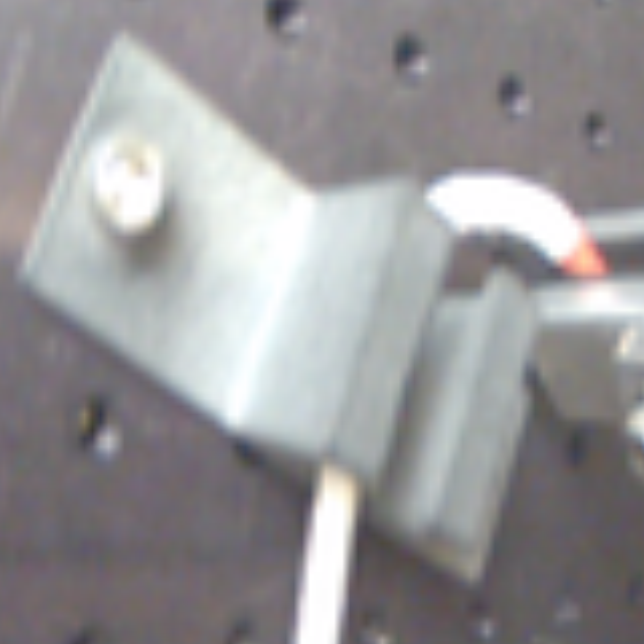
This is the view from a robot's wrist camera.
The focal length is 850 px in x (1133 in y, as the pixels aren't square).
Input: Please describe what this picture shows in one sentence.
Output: The picture is a blurry close-up of a bent grey metal bracket with a screw head on its flat face, set against a dark surface with rows of holes, with a white curved piece with a reddish tip nearby.
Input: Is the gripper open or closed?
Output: It cannot be determined.
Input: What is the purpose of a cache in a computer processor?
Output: A processor cache stores frequently used data and instructions so that they can be accessed more quickly than from main memory.
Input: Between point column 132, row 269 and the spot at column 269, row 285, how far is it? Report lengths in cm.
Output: approx 2.1 centimetres
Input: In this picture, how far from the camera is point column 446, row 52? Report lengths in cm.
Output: It's 14.0 centimetres away.
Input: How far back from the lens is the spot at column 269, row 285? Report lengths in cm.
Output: Estimated at 11.9 centimetres.
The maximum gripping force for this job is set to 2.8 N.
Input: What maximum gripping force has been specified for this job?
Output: The specified maximum gripping force is 2.8 N.
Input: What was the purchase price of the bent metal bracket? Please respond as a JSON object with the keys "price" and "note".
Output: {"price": null, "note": "The price cannot be determined from the photo."}
